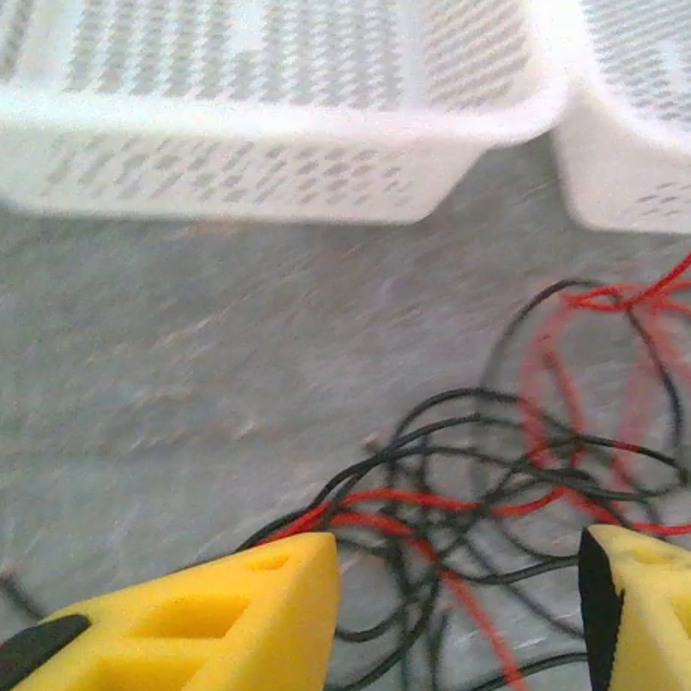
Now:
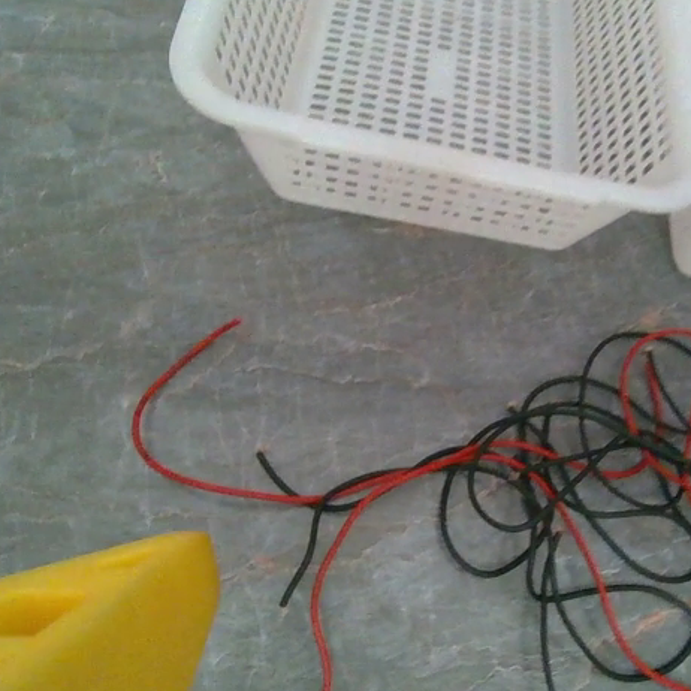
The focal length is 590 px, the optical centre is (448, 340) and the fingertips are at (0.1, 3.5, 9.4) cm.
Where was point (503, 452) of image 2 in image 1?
[362, 508]
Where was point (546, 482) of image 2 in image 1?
[425, 541]
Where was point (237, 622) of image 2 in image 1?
out of view
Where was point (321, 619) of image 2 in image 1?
out of view
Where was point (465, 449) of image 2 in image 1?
[310, 512]
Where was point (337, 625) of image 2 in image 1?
out of view
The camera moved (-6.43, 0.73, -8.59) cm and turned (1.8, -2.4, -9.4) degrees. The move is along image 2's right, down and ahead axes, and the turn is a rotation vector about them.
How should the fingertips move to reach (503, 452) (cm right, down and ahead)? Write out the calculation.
Same point in image 1: (362, 508)
Lens distortion: small
With the camera's turn undone = (362, 508) rotated by (-1.8, 2.4, 9.4) degrees = (359, 513)
Shift in x = 359 − 503 = -144 px
Pixels from centre = 359 − 448 = -89 px
Depth = (focal length × move right − pixels from centre × move ahead) ÷ shift = (590 × (-6.43) − (-89) × (-8.59)) ÷ (-144) = (-3793.7 − 764.51) ÷ (-144) = -4558.21 ÷ (-144) = 31.7 cm
Right of the camera = (x − centre x) × depth ÷ focal length = (503 − 448) × 31.7 ÷ 590 = 3.0 cm
Down from the camera = (y − centre y) × depth ÷ focal length = (452 − 340) × 31.7 ÷ 590 = 6.0 cm
Offset = (right, down, depth) − fingertips = (3.0, 6.0, 31.7) − (0.1, 3.5, 9.4) = (2.9, 2.5, 22.3) cm
Would the fingertips close on that exact spot? no
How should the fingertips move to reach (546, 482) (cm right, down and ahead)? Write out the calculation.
Same point in image 1: (425, 541)
Lens distortion: small
With the camera's turn undone = (425, 541) rotated by (-1.8, 2.4, 9.4) degrees = (415, 557)
Shift in x = 415 − 546 = -131 px
Pixels from centre = 415 − 448 = -33 px
Depth = (focal length × move right − pixels from centre × move ahead) ÷ shift = (590 × (-6.43) − (-33) × (-8.59)) ÷ (-131) = (-3793.7 − 283.47) ÷ (-131) = -4077.17 ÷ (-131) = 31.1 cm
Right of the camera = (x − centre x) × depth ÷ focal length = (546 − 448) × 31.1 ÷ 590 = 5.2 cm
Down from the camera = (y − centre y) × depth ÷ focal length = (482 − 340) × 31.1 ÷ 590 = 7.5 cm
Offset = (right, down, depth) − fingertips = (5.2, 7.5, 31.1) − (0.1, 3.5, 9.4) = (5.1, 4.0, 21.7) cm
Would the fingertips close on that exact spot? no
